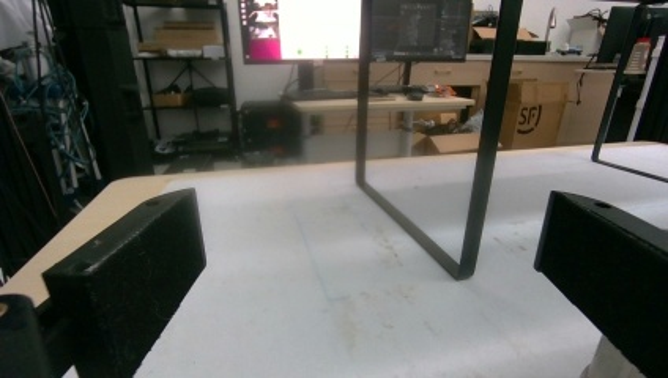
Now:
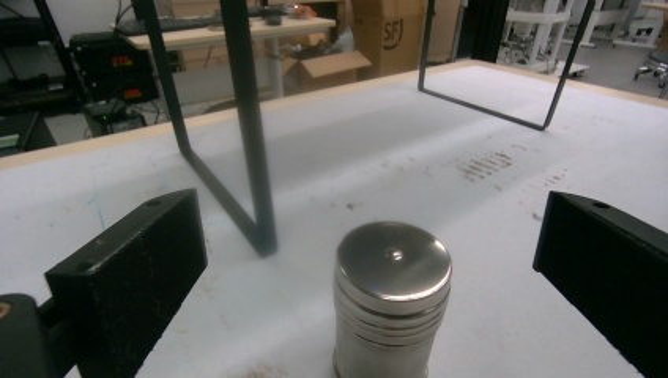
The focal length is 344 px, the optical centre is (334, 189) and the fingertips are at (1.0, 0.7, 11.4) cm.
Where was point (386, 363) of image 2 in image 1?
out of view
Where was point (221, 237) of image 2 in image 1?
[409, 254]
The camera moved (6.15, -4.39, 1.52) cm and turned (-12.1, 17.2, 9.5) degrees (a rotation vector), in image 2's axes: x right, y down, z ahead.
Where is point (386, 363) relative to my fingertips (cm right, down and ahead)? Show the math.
Match in image 1: out of view, so can't triangulate
Depth by eye ≈ 12.2 cm
Right of the camera = (x − centre x) × depth / focal length = (386 − 334) × 12.2 / 344 = 1.8 cm
Down from the camera = (y − centre y) × depth / focal length = (363 − 189) × 12.2 / 344 = 6.2 cm
Offset = (right, down, depth) − fingertips = (1.8, 6.2, 12.2) − (1.0, 0.7, 11.4) = (0.8, 5.5, 0.8) cm
Between the fingers? no
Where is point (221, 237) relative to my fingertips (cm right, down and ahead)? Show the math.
Match in image 1: (409, 254)
Lens distortion: small
With the camera's turn undone = (409, 254) rotated by (12.1, -17.2, -9.5) degrees = (308, 175)
Shift in x = 308 − 221 = 87 px
Pixels from centre = 308 − 334 = -26 px
Depth = (focal length × move right − pixels from centre × move ahead) / shift = (344 × 6.15 − (-26) × 1.52) / 87 = (2115.6 − (-39.52)) / 87 = 2155.12 / 87 = 24.8 cm
Right of the camera = (x − centre x) × depth / focal length = (221 − 334) × 24.8 / 344 = -8.1 cm
Down from the camera = (y − centre y) × depth / focal length = (237 − 189) × 24.8 / 344 = 3.5 cm
Offset = (right, down, depth) − fingertips = (-8.1, 3.5, 24.8) − (1.0, 0.7, 11.4) = (-9.1, 2.8, 13.4) cm
Between the fingers? no
